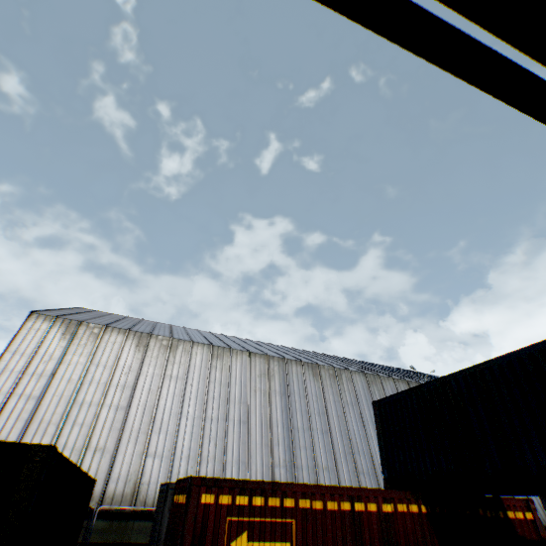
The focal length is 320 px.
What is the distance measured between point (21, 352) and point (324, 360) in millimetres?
23260

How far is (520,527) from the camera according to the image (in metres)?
11.1

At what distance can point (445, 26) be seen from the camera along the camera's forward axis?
69 cm

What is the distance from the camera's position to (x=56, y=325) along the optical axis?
20.1m

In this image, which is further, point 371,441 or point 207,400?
point 371,441

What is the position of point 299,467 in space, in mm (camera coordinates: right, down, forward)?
(1617, 11684, 19726)

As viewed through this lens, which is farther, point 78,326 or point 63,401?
point 78,326

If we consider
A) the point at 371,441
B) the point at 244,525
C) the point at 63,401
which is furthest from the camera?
the point at 371,441

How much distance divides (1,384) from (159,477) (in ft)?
31.3

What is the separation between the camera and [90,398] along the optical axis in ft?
59.0

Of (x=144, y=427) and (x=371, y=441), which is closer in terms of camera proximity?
(x=144, y=427)

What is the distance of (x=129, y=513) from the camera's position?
1535cm

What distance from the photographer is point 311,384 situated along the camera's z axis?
24.2 m

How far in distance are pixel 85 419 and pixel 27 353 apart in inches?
210

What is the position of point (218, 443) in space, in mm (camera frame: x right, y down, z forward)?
(-3155, 9877, 18908)

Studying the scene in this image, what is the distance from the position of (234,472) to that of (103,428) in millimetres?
7461

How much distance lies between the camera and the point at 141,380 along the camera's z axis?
64.7ft

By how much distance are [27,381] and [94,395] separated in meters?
3.51

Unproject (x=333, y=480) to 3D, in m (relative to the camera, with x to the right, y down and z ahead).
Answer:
(3.68, 12.57, 19.95)

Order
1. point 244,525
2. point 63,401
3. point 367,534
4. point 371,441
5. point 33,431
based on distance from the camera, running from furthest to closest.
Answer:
point 371,441 > point 63,401 > point 33,431 > point 367,534 > point 244,525

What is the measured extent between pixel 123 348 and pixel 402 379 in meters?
22.9

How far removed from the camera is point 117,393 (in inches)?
735

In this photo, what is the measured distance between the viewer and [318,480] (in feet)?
64.0
